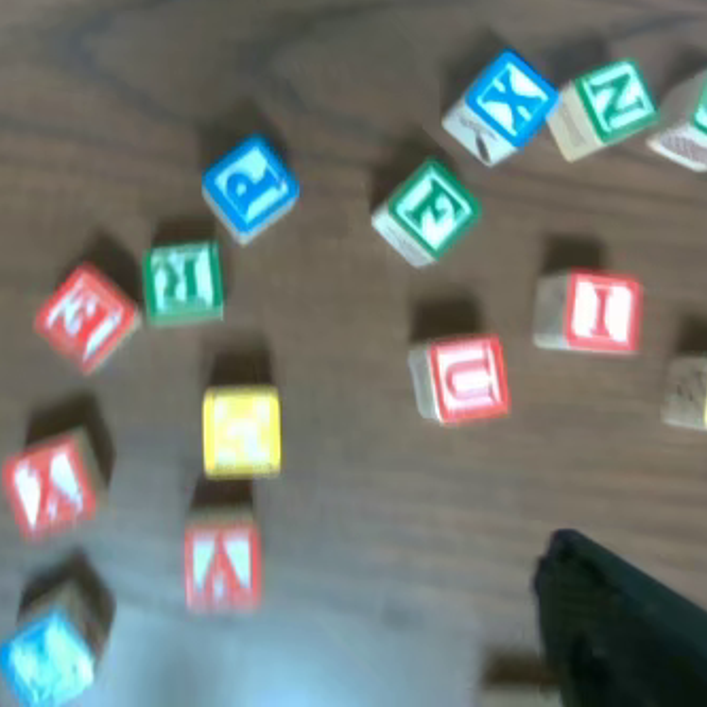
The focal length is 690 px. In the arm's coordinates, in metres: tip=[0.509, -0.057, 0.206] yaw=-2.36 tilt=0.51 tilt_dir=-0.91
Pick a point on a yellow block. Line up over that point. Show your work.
Yellow block: at (240, 412)
Spot straight below the gripper: (222, 433)
Offset right in the image: about 0.007 m
Offset up in the image: about 0.009 m
Image right, in the arm's axes = (cos(yaw), sin(yaw)) = (cos(-2.36), sin(-2.36)) = (-0.710, -0.704)
Image up, in the arm's axes = (-sin(yaw), cos(yaw)) = (0.704, -0.710)
Move = offset right * image right + offset up * image up = 0.007 * (-0.710, -0.704) + 0.009 * (0.704, -0.710) = (0.001, -0.011) m
Target = tip + move = (0.509, -0.057) + (0.001, -0.011) = (0.510, -0.068) m
Distance to move = sqrt(0.001^2 + (-0.011)^2) = 0.011 m
Lined up before the move (within 0.02 m)? 0.011 < 0.02, so yes
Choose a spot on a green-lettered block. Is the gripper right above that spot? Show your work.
Green-lettered block: at (183, 279)
Spot straight below the gripper: (222, 433)
Offset right in the image: about -0.016 m
Offset up in the image: about 0.061 m
Image right, in the arm's axes = (cos(yaw), sin(yaw)) = (cos(-2.36), sin(-2.36)) = (-0.710, -0.704)
Image up, in the arm's axes = (-sin(yaw), cos(yaw)) = (0.704, -0.710)
Move = offset right * image right + offset up * image up = -0.016 * (-0.710, -0.704) + 0.061 * (0.704, -0.710) = (0.054, -0.032) m
Target = tip + move = (0.509, -0.057) + (0.054, -0.032) = (0.563, -0.089) m
Distance to move = sqrt(0.054^2 + (-0.032)^2) = 0.063 m
Lined up (within 0.02 m)? 0.063 >= 0.02, so no
